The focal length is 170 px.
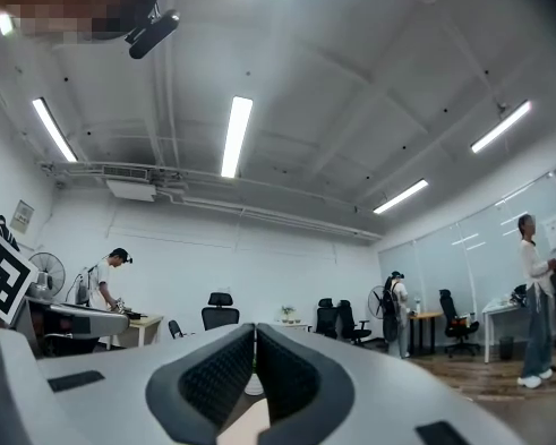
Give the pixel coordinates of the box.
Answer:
(239, 436)

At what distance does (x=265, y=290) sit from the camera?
122.77 inches

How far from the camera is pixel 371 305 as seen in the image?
3768mm

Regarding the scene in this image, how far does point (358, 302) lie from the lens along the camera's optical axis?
148.55 inches

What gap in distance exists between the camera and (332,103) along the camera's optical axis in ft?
7.733

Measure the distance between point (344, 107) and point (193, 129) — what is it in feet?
7.988

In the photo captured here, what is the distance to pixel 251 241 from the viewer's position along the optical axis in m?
3.435

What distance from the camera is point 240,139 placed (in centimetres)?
183.4

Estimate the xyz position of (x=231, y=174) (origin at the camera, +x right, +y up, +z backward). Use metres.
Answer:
(-0.643, 0.683, -2.337)

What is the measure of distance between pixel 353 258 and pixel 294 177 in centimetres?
253.0

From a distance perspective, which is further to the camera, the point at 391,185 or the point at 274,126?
the point at 391,185

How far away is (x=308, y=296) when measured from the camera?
340.0 centimetres

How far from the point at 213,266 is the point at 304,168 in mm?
2711

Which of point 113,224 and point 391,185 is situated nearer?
point 113,224

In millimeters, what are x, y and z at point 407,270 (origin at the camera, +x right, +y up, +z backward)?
(3051, -1029, -3493)

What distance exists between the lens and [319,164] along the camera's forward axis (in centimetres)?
328.8

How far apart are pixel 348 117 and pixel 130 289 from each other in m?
4.595

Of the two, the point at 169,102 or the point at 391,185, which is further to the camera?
the point at 391,185
